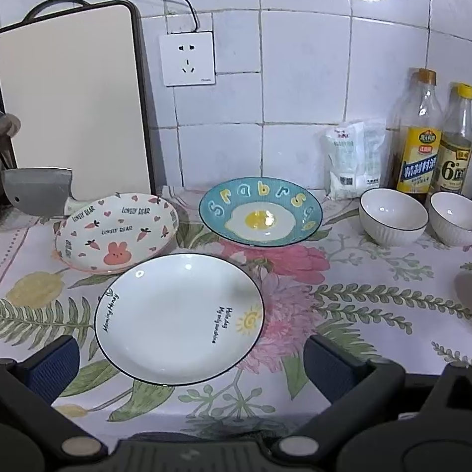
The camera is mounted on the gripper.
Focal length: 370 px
Q: Someone sees this photo directly on a screen. Which half, right or left, should they look at to find the pink rabbit plate at (116, 233)?
A: left
Q: From the camera's own point of view, is the cleaver toward its right or left?
A: left
Q: The cleaver would vanish from the frame earliest under a pan in which direction, left or right?
A: right
